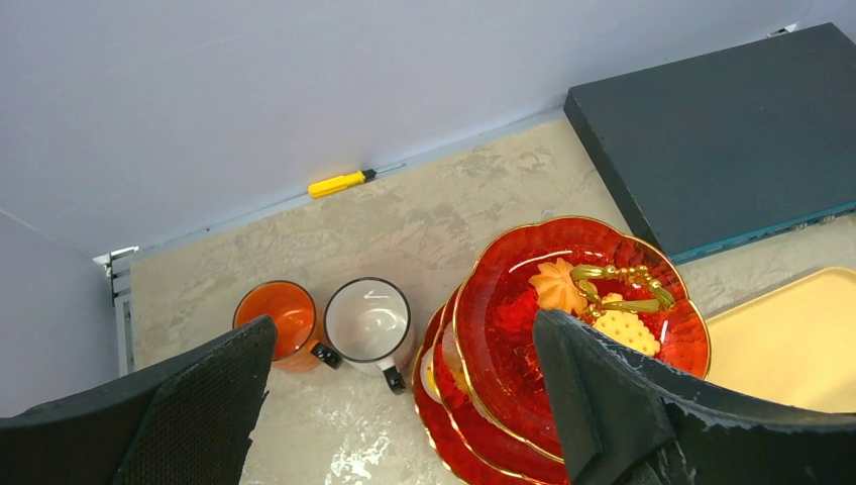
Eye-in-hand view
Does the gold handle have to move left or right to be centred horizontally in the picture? Left
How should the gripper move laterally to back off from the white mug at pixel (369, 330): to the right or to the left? Right
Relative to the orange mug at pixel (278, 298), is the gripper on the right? Yes
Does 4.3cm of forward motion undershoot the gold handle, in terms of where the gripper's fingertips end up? Yes
